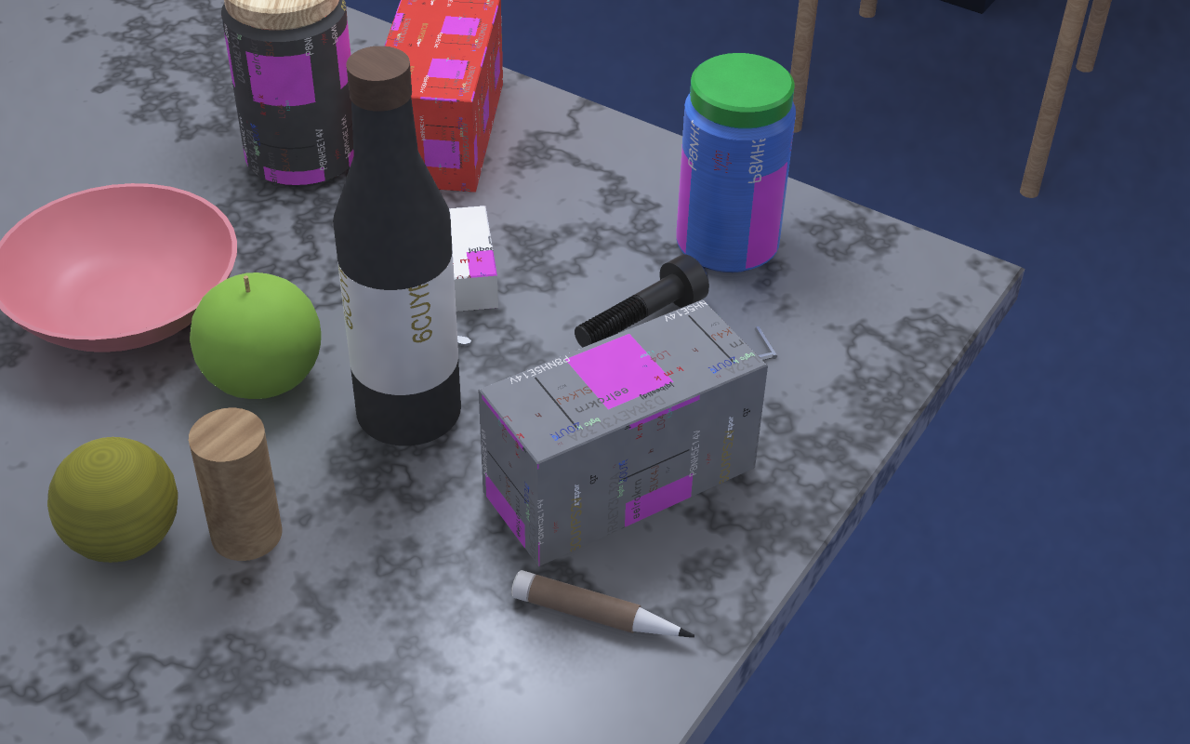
Query: Need to know if the jar seen at (734,161) is further from the camera than the ball seen at (112,499).
A) No
B) Yes
Result: B
Query: how much farther is the box seen at (452,82) compared to the cylinder seen at (236,483)
A) 447 millimeters
B) 234 millimeters
Result: B
Query: camera to pixel (39,703) longer than camera to pixel (517,63)?
A) Yes
B) No
Result: B
Query: What distance separates pixel (1001,245) from the camera?
A) 2346 millimeters
B) 4601 millimeters
Result: A
Query: Who is nearer to the camera, pixel (679,123) or pixel (1117,427)?
A) pixel (1117,427)
B) pixel (679,123)
Result: A
